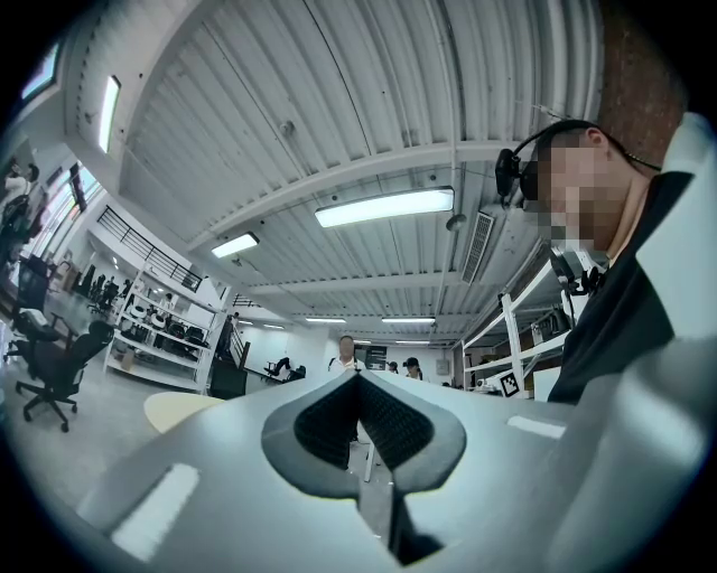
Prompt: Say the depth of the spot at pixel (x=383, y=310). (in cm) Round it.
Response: Roughly 446 centimetres

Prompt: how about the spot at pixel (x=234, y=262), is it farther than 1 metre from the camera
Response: Yes

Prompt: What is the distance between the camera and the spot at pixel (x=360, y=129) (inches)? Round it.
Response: Roughly 42 inches

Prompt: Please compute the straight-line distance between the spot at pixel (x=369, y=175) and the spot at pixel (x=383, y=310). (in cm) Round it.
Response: Roughly 364 centimetres

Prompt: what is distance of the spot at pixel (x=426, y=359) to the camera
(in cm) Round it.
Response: Roughly 481 centimetres

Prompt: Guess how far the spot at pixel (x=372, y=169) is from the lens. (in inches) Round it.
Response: Roughly 48 inches

